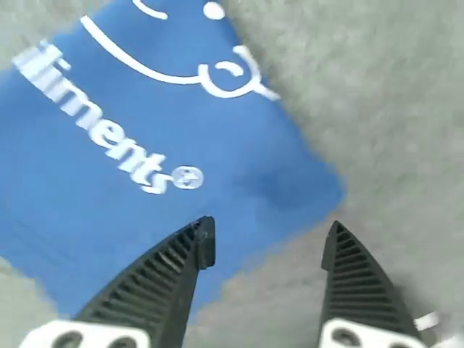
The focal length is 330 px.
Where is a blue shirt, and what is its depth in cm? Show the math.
Pixel: (146, 145)
Edge pixels: (49, 40), (219, 290)
Size in the image = √((219 − 49)² + (290 − 40)²) = 302 px
Physical size ≈ 17.2 cm
Depth = focal length × physical size / size in the image = 330 × 17.2 / 302 = 18.8 cm
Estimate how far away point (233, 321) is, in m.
0.216
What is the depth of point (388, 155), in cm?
20.5
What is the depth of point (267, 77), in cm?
18.8
